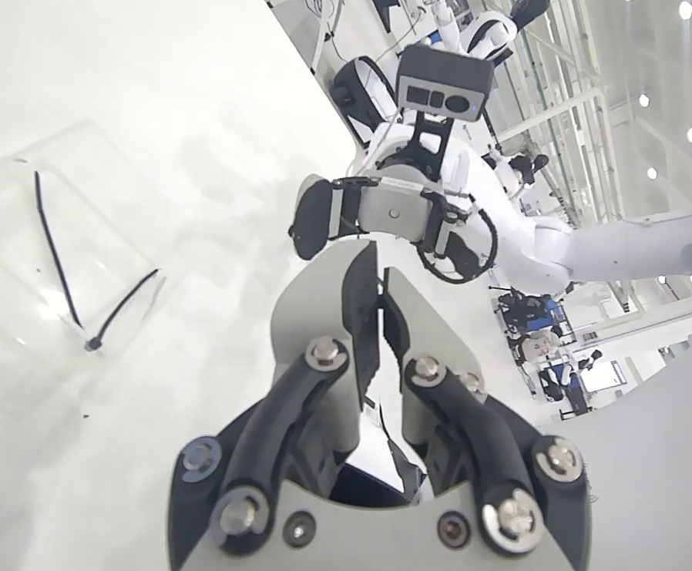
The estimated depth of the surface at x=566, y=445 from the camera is 73 mm.
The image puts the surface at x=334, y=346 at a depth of 91 mm.
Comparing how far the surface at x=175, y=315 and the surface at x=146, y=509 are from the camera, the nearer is the surface at x=146, y=509.
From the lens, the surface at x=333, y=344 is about 91 mm away.
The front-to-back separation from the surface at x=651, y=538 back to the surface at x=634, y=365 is 4869 mm.
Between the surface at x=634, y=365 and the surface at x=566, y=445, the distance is 6773 mm.
